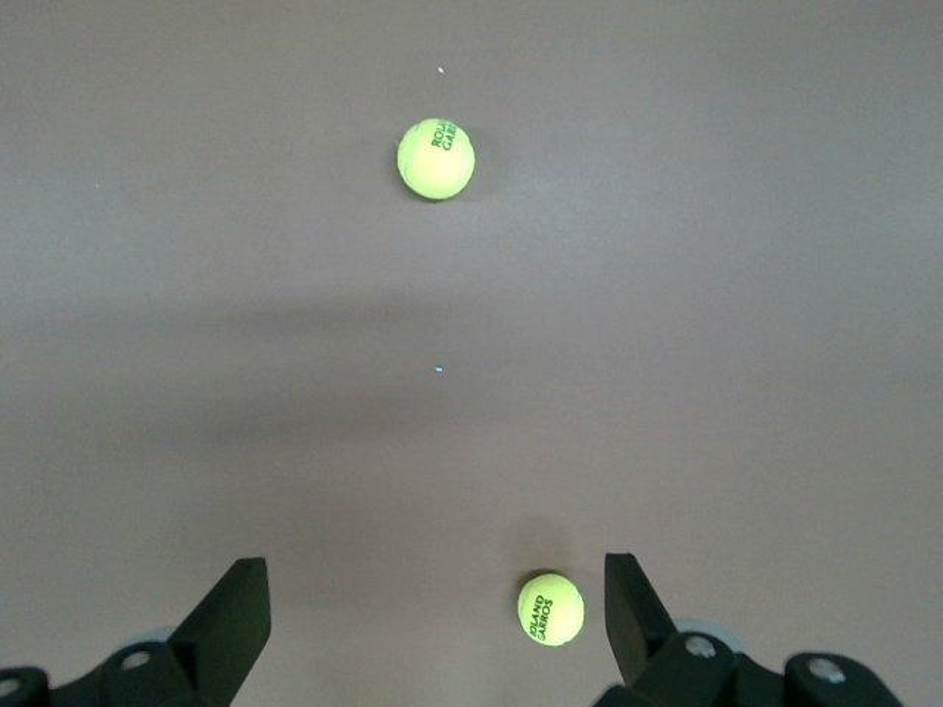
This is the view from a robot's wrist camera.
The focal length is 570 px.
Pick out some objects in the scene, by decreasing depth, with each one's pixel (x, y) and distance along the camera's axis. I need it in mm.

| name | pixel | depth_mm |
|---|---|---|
| yellow tennis ball | [551, 610] | 567 |
| yellow tennis ball | [435, 156] | 488 |

